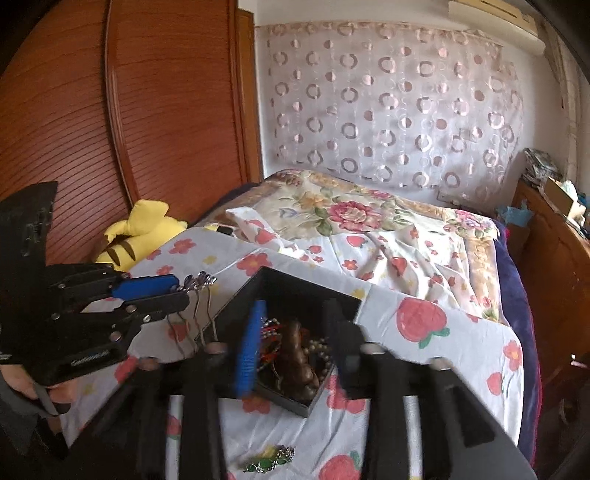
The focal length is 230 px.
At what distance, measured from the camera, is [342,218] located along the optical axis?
39.03 inches

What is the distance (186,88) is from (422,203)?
1.33 m

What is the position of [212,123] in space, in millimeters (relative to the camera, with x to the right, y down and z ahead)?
(-404, -626, 959)

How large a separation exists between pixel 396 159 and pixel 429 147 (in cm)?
31.9

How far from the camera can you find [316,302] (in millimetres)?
255

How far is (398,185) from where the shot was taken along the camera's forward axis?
179.0cm

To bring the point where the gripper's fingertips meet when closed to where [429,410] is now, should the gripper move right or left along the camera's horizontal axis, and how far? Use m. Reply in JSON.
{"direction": "right", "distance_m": 0.042}

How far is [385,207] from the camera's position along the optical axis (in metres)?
1.09

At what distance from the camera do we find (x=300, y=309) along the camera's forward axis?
27.2 centimetres

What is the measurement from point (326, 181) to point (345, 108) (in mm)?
875

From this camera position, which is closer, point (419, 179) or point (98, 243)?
point (98, 243)

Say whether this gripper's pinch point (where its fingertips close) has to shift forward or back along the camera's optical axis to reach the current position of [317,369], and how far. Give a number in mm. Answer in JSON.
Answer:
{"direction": "forward", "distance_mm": 76}

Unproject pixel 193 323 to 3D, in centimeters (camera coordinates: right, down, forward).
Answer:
(-13.7, 10.1, 27.6)

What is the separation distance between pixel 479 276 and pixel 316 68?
6.270 feet

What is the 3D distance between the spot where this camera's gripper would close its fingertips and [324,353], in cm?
11.5

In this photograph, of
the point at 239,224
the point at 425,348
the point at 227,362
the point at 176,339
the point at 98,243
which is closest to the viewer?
the point at 227,362

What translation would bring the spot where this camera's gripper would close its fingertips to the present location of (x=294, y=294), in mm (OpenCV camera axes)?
(-1, 17, 137)

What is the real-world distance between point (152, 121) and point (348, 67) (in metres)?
1.56

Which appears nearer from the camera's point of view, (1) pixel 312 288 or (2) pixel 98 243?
(1) pixel 312 288

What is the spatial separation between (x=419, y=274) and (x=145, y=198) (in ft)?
3.46

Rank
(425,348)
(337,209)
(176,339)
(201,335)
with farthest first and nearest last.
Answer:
(337,209) → (176,339) → (425,348) → (201,335)

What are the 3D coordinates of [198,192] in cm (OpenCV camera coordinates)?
(-47.1, -28.0, 103.5)

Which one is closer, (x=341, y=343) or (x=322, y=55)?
(x=341, y=343)

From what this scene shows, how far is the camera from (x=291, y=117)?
1.86 m

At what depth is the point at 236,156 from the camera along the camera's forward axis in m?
1.20

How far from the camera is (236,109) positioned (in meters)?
1.05

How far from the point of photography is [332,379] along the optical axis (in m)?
0.21
